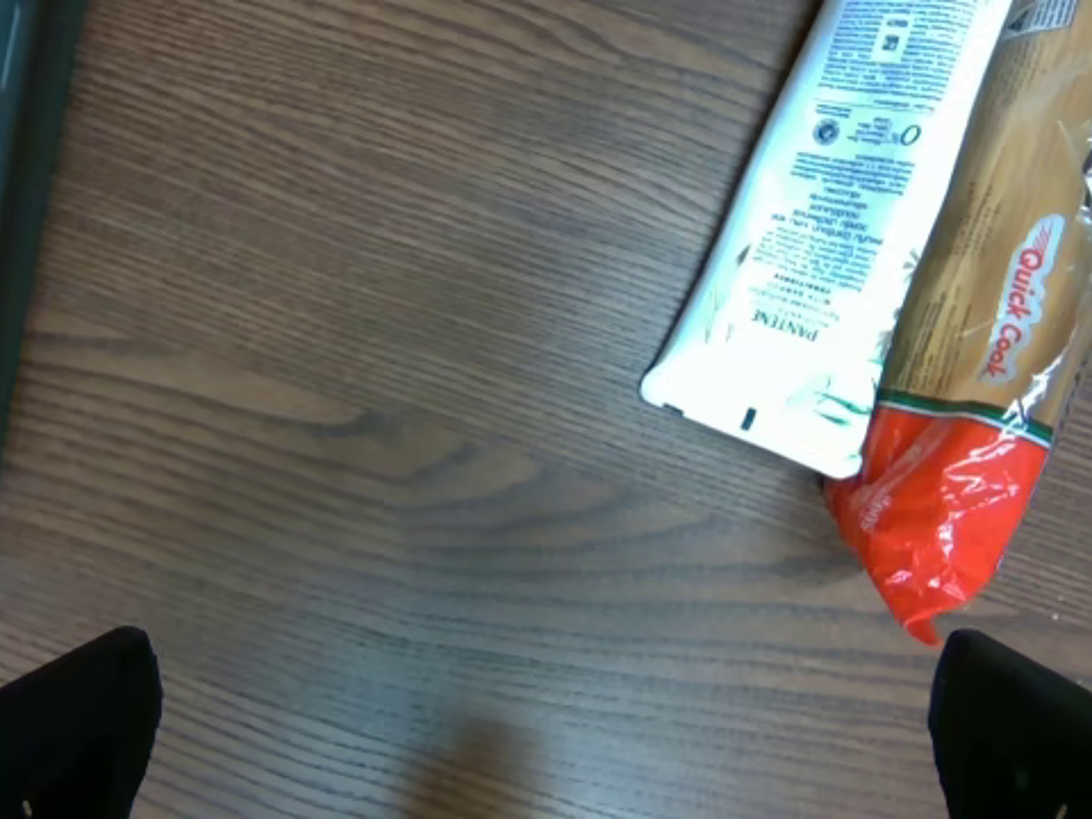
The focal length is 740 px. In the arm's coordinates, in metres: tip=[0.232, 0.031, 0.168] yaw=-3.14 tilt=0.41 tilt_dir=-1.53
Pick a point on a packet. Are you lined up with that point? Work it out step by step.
Packet: at (1033, 258)
Going straight down, the gripper lands at: (539, 480)
Gap right in the image: about 0.140 m
Gap up in the image: about 0.074 m
Image right, in the arm's axes = (cos(yaw), sin(yaw)) = (cos(-3.14), sin(-3.14)) = (-1.000, -0.002)
Image up, in the arm's axes = (-sin(yaw), cos(yaw)) = (0.002, -1.000)
Move = gap right * image right + gap up * image up = 0.140 * (-1.000, -0.002) + 0.074 * (0.002, -1.000) = (-0.140, -0.074) m
Goal = tip + move = (0.232, 0.031) + (-0.140, -0.074) = (0.092, -0.043) m
Distance to move = sqrt((-0.140)^2 + (-0.074)^2) = 0.158 m
Lined up (within 0.02 m)? 0.158 >= 0.02, so no
